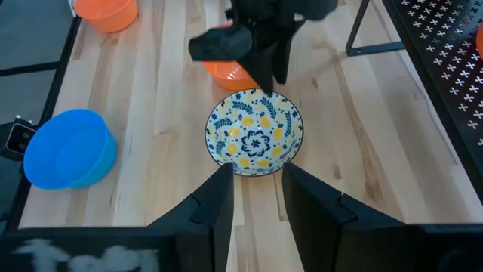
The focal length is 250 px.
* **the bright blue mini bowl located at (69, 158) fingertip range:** 14.9 inches
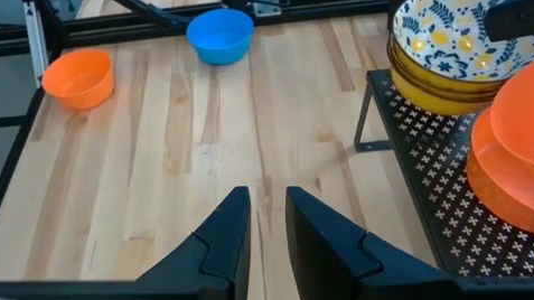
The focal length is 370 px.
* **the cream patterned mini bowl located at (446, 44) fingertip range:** 13.5 inches
